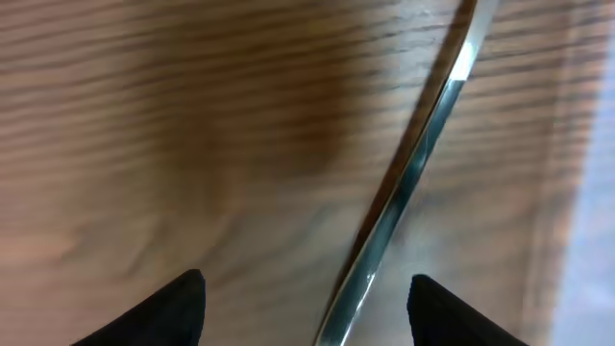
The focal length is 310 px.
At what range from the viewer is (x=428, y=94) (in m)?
0.09

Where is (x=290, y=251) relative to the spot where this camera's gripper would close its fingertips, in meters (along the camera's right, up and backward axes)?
(-0.005, 0.006, -0.016)

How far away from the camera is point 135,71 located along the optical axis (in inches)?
3.65

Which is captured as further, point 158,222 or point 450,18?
point 158,222

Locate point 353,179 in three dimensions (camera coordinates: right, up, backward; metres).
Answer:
(0.014, -0.002, -0.099)

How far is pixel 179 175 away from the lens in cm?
10.5

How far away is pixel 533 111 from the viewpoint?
8.5cm

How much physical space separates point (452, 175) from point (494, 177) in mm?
12

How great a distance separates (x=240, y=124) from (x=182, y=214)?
0.04 m

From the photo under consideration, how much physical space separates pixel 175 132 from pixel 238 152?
2.1 cm

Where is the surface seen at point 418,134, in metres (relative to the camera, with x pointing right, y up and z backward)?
(0.032, 0.012, -0.091)

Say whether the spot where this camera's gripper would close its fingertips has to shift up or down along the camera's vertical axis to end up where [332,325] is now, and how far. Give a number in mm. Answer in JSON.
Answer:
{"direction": "down", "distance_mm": 26}

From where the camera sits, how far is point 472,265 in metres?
0.11

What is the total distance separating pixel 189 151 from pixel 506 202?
101 millimetres

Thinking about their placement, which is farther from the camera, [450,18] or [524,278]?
[524,278]

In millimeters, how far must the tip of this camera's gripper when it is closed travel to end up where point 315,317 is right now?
36

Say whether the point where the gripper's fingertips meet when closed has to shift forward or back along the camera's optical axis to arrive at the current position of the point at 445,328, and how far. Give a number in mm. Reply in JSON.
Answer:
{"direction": "back", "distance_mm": 24}

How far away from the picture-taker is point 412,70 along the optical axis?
0.09m

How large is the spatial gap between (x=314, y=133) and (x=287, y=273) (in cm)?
5.4

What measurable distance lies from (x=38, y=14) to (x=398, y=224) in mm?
125

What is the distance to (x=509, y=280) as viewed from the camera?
10.7cm

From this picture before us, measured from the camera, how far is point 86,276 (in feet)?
0.42

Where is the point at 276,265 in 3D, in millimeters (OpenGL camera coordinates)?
(-12, -34, -115)

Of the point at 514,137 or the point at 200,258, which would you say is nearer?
the point at 514,137

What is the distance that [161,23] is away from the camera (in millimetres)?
87
